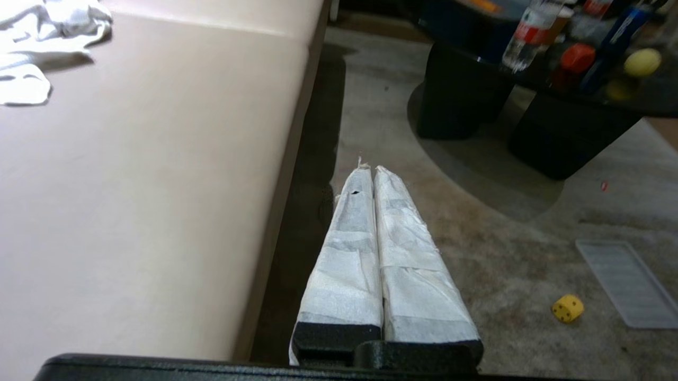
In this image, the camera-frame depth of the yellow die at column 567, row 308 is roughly 32.7 inches.
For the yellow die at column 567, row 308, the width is 2.8 inches.
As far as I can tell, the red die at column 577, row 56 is 32.1 inches from the camera.
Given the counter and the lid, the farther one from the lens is the lid.
